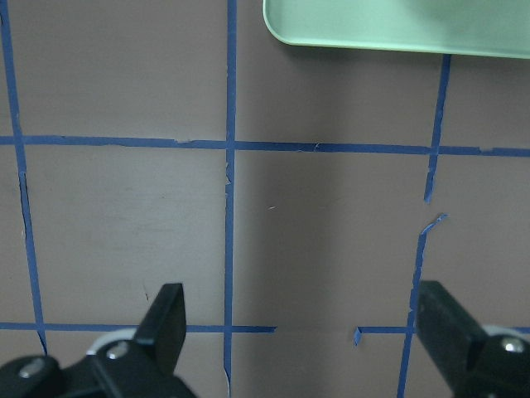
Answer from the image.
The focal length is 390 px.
The approach depth from the fingertips to the tray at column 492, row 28 is about 31.1 cm.
To line the gripper up with the tray, it should move 22.4 cm to the right and 16.5 cm up.
